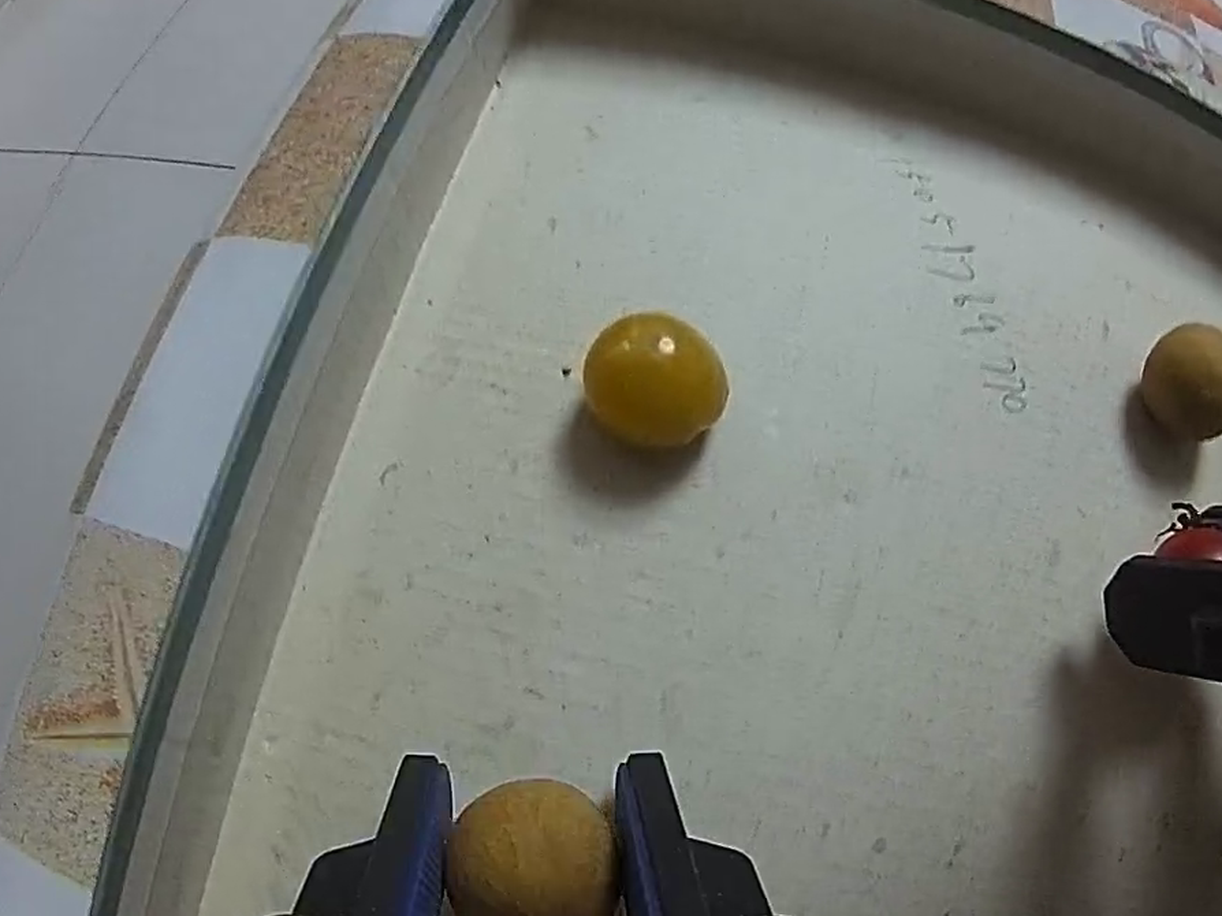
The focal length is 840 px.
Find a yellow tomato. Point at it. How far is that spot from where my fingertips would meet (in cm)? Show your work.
Where the fingertips would meet: pixel (533, 782), depth ~ 13.1 cm
Yellow tomato: pixel (651, 379), depth ~ 12.9 cm
Forward = object depth - fingertip depth = 12.9 - 13.1 = -0.2 cm
Right of the fingertips ~ 1.8 cm
Down from the fingertips ~ -6.3 cm
Total distance = sqrt(forward**2 + right**2 + down**2) = sqrt((-0.2)**2 + 1.8**2 + (-6.3)**2) = 6.6 cm
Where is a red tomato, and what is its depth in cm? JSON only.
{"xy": [1198, 539], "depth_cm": 11.4}
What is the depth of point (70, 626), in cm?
14.4
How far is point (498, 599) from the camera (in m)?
0.140
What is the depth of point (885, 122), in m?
0.162
